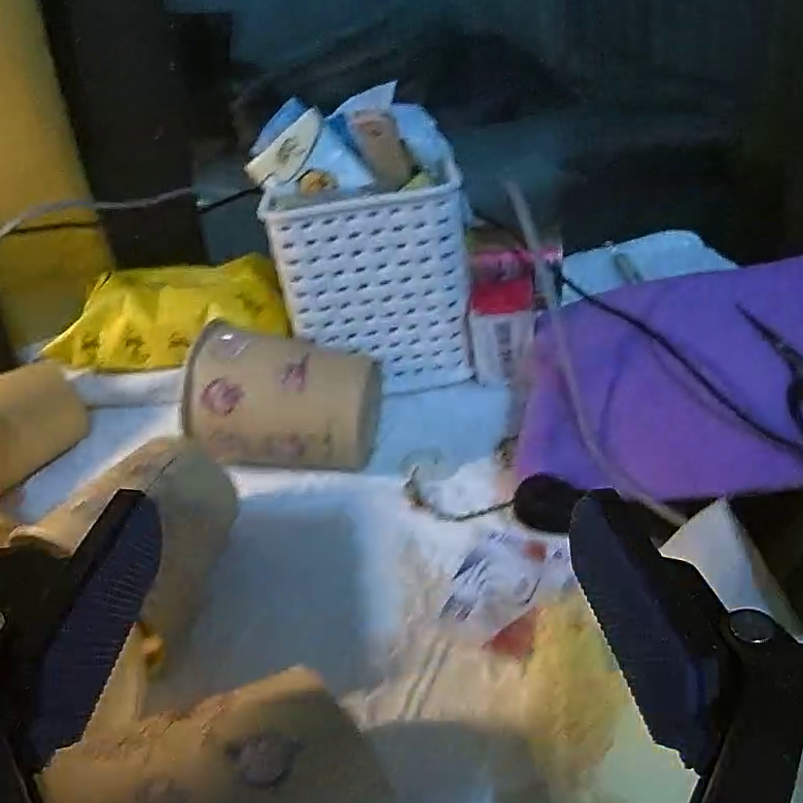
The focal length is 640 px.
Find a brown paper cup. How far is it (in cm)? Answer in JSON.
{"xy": [267, 399], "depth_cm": 27.8}
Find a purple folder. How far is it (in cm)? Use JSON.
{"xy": [656, 423], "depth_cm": 25.4}
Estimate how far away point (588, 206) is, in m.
0.618
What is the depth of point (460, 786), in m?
0.160
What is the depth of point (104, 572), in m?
0.088
